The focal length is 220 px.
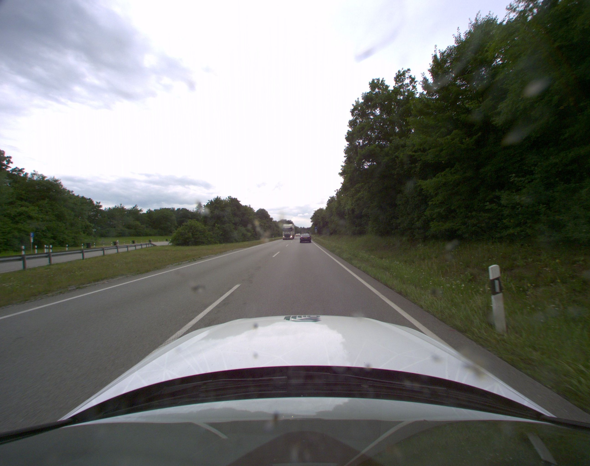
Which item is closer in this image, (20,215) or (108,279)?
(108,279)

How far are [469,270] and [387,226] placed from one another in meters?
11.1

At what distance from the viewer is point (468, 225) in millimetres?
9737

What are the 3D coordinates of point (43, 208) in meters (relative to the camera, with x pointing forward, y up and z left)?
(36.50, 3.71, 42.35)

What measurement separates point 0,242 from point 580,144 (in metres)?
48.7

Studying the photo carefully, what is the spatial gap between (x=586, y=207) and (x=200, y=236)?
43.9 meters

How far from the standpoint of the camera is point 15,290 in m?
6.06

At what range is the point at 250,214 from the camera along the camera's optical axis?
7227 cm

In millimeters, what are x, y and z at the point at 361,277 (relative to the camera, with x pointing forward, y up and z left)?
(7491, -1517, -2124)

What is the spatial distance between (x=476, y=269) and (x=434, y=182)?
13.2 ft

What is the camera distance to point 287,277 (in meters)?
7.57

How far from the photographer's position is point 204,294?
5.73 metres

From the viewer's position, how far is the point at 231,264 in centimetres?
1130

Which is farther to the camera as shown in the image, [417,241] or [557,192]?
[417,241]

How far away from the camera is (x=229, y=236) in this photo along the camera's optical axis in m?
55.5

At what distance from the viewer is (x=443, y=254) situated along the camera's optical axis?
9.72m

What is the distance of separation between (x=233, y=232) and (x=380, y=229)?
140 ft

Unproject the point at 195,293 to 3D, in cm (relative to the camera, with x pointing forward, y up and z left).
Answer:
(575, -159, 269)

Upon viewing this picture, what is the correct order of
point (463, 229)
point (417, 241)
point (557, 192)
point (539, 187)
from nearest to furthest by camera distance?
point (557, 192) → point (539, 187) → point (463, 229) → point (417, 241)

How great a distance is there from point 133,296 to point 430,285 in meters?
7.53

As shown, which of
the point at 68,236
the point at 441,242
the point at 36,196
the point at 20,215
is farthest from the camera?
the point at 68,236

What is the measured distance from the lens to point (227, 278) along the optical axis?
25.2ft

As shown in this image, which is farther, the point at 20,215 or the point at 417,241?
the point at 20,215
